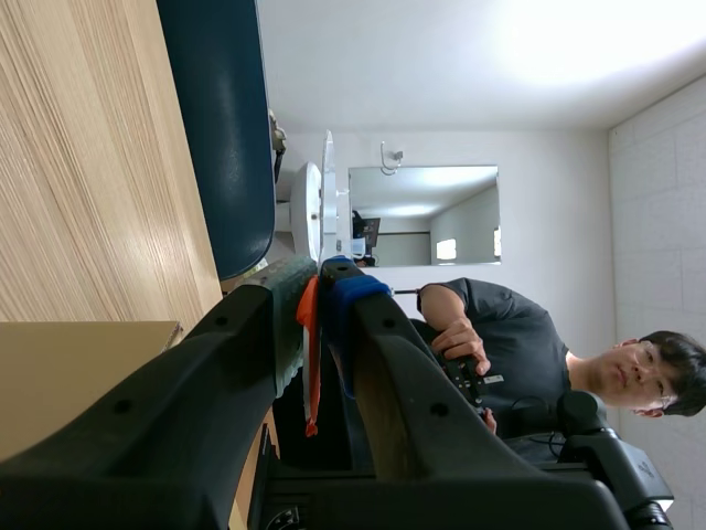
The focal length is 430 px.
Is the spot at column 496, row 332 at a shallower depth than the spot at column 242, row 438? Return a boolean.
false
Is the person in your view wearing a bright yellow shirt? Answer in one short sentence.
No, the shirt is dark.
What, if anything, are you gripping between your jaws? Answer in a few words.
A thin orange strip.
In this picture, how far from the camera is the spot at column 119, row 400?
around 64 mm
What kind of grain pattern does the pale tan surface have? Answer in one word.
Wood.
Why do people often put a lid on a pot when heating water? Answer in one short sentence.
A lid traps heat so the water boils faster.
how far away is the spot at column 282, row 76 from the camera in this shot
around 1975 mm
